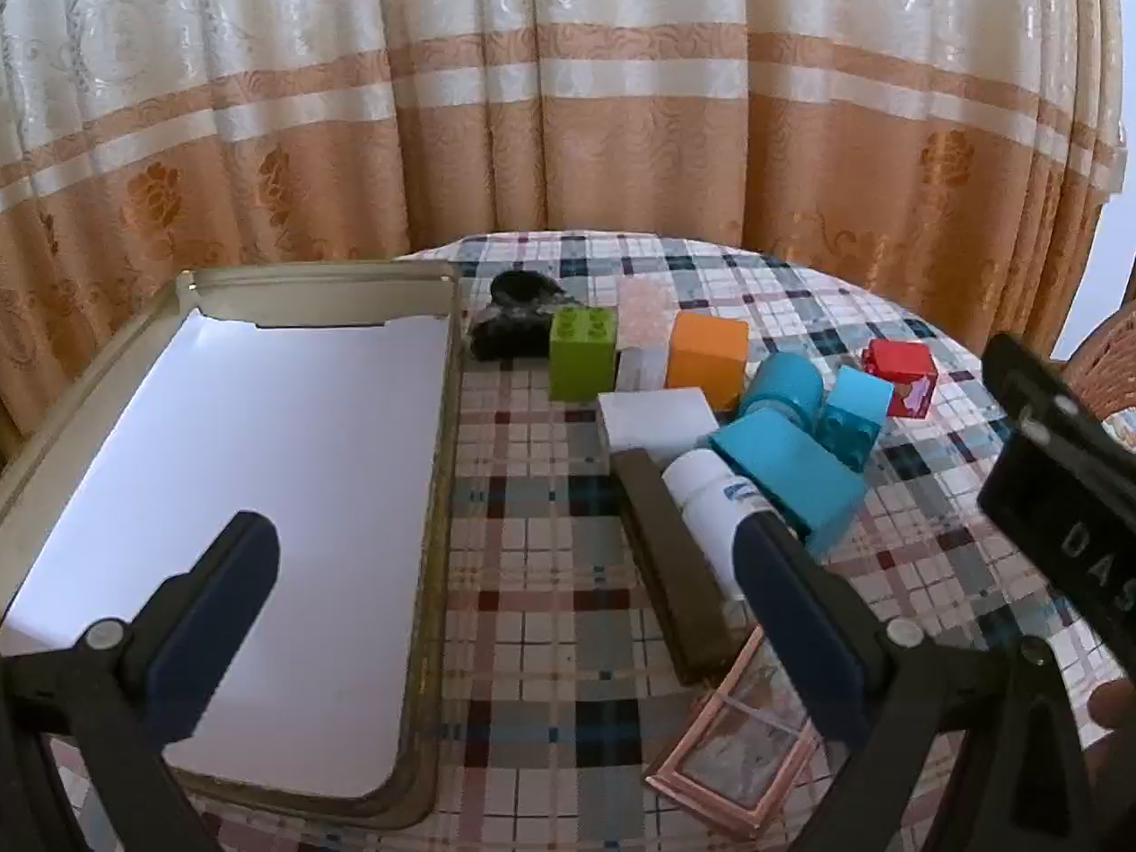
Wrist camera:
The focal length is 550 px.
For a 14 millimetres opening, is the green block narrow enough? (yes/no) No
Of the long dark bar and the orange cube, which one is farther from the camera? The orange cube
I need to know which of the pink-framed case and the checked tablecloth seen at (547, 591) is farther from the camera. The checked tablecloth
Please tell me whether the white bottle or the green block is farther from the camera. The green block
